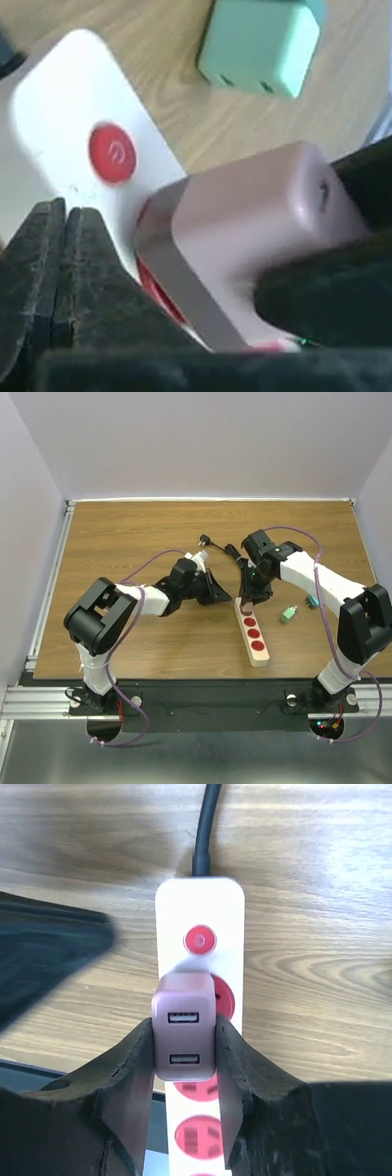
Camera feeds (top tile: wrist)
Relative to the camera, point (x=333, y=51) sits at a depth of 48cm.
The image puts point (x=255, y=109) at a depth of 38cm.
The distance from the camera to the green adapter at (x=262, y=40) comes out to 30cm.
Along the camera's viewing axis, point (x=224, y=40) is 30cm out.
